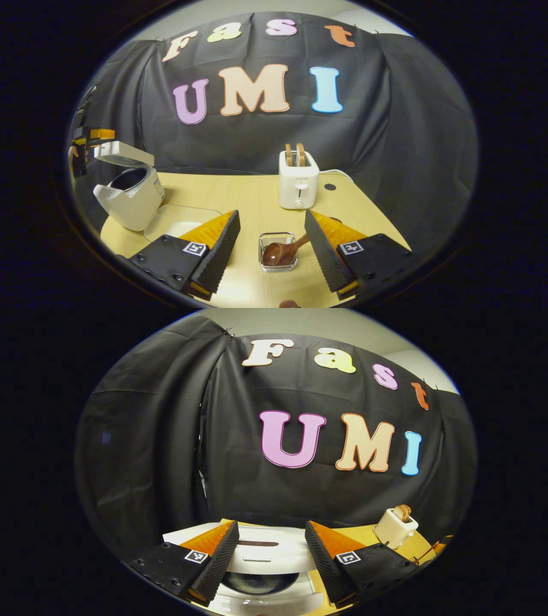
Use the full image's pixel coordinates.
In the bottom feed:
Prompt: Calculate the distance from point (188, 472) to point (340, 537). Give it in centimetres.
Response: 69.0 cm

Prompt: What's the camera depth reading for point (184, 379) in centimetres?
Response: 41.4 cm

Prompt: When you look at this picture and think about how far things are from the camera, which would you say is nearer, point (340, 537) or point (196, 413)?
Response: Point (340, 537)

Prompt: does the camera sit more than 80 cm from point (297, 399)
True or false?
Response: False

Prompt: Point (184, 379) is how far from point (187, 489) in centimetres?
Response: 62.9 cm

